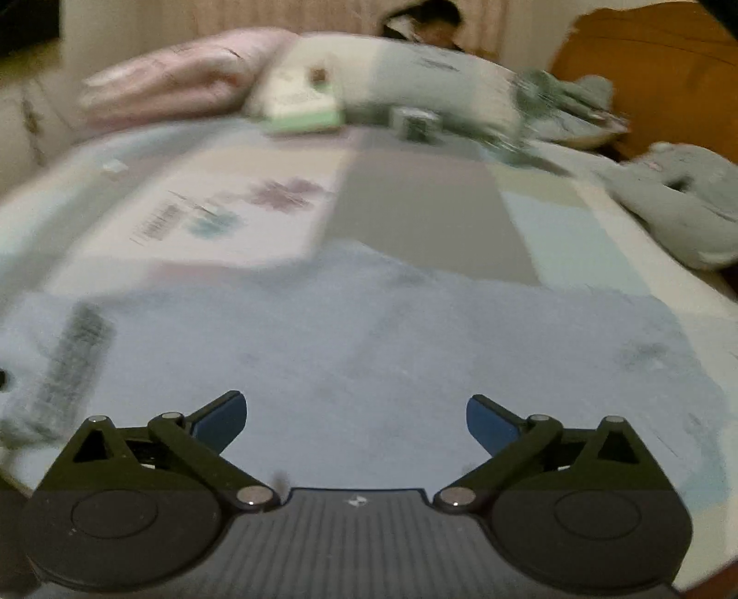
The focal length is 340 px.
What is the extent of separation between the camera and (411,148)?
58.8cm

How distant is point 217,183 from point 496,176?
46.0 centimetres

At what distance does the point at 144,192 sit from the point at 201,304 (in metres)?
0.375

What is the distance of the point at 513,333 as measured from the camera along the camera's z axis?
0.260 metres

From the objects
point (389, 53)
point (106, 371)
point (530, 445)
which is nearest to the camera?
point (530, 445)

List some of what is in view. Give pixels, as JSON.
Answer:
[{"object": "wooden headboard", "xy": [646, 69]}]

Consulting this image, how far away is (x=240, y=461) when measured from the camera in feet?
0.619

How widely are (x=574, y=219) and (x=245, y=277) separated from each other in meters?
0.459

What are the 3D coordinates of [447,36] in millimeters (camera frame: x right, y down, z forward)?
(329, -1064, 940)

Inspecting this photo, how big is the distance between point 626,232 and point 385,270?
0.431 meters

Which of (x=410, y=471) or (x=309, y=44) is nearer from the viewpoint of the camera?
(x=410, y=471)

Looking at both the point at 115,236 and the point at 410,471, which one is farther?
the point at 115,236

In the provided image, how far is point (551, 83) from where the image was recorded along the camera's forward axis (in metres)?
0.430

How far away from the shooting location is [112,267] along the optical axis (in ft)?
1.105

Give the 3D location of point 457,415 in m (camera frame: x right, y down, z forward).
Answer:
(0.063, 0.064, 0.210)

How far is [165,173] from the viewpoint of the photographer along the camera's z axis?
1.759 feet

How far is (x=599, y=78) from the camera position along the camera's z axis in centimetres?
68.4

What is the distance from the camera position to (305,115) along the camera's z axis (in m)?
0.641
